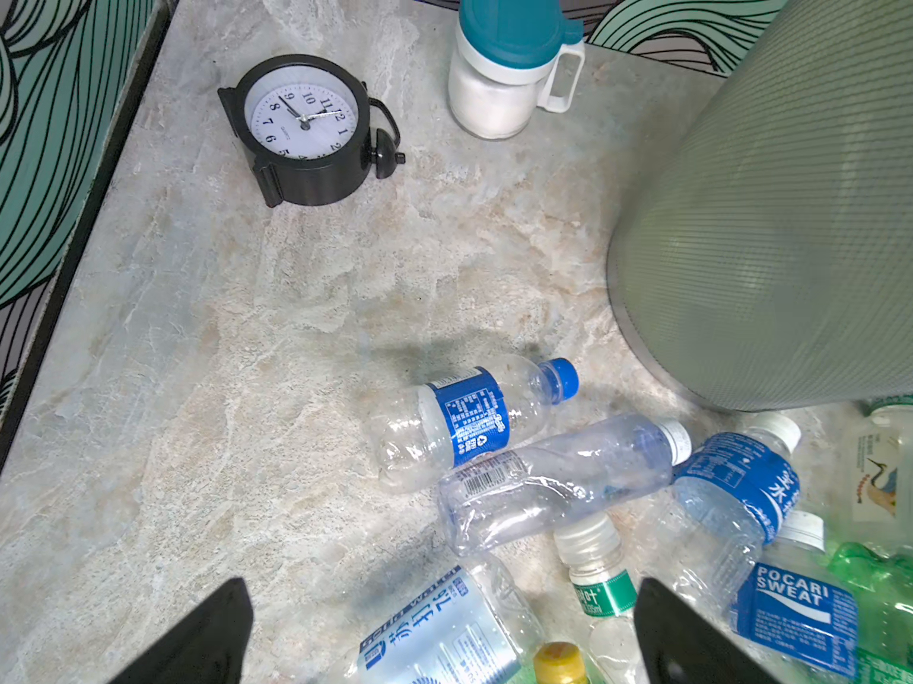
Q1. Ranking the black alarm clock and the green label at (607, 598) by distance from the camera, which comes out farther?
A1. the black alarm clock

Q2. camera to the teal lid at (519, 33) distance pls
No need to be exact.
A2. 31 cm

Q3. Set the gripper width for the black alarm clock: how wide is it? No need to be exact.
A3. 11 cm

